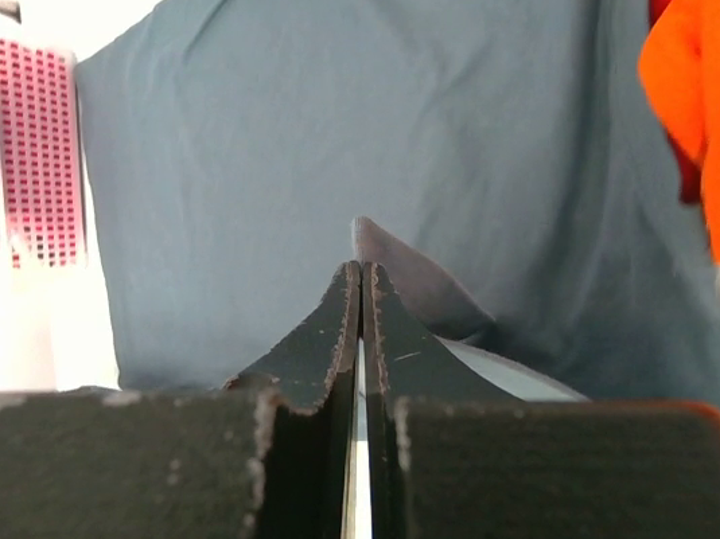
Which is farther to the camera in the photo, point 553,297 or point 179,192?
point 179,192

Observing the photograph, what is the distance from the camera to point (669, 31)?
8.25 inches

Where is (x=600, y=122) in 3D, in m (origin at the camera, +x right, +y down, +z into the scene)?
(0.134, -0.082, 0.292)

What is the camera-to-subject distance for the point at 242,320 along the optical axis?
47.3cm

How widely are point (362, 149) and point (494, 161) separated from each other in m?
0.108

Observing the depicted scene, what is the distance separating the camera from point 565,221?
0.997 feet

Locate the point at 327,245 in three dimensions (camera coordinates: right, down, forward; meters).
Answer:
(-0.025, -0.019, 0.416)

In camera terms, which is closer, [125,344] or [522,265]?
[522,265]

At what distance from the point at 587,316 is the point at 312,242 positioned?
0.217 metres

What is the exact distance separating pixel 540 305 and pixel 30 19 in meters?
0.720

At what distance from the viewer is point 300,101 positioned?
0.438m

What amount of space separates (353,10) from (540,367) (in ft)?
0.941

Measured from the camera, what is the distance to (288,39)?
43.5 centimetres

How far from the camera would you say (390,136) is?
0.384 m

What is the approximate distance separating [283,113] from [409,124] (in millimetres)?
130

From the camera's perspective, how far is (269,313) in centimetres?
45.1

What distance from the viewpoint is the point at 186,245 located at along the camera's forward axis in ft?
1.738

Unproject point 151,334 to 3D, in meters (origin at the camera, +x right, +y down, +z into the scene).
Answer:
(-0.223, 0.069, 0.561)

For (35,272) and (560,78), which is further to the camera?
(35,272)

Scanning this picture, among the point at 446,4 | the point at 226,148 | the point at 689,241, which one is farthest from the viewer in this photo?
the point at 226,148

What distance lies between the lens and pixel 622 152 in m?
0.283

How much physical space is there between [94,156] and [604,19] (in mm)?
550

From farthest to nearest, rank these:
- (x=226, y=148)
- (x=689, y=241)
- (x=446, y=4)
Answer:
1. (x=226, y=148)
2. (x=446, y=4)
3. (x=689, y=241)
